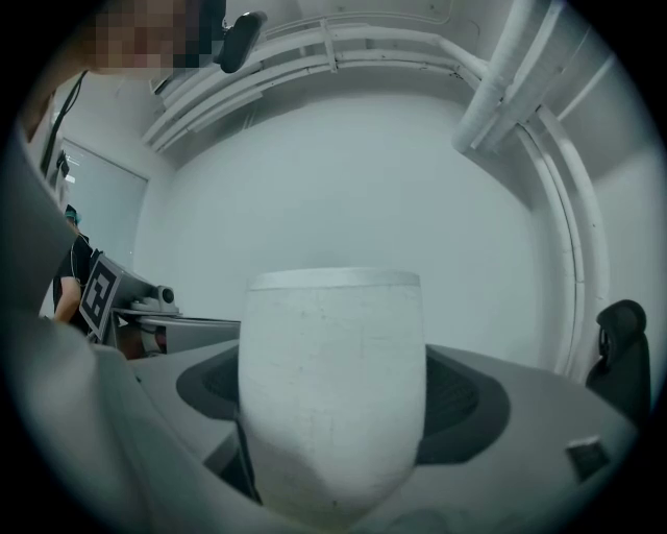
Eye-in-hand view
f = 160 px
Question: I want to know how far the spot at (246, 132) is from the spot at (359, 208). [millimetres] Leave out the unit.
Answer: 1256

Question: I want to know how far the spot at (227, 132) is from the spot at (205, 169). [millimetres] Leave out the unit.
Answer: 438

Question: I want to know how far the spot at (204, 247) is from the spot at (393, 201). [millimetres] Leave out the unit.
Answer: 1278

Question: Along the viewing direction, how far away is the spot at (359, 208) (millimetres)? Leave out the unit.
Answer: 802

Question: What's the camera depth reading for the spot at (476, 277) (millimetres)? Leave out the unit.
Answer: 668

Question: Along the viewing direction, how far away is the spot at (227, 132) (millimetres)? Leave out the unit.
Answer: 1097

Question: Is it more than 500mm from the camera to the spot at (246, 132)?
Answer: yes

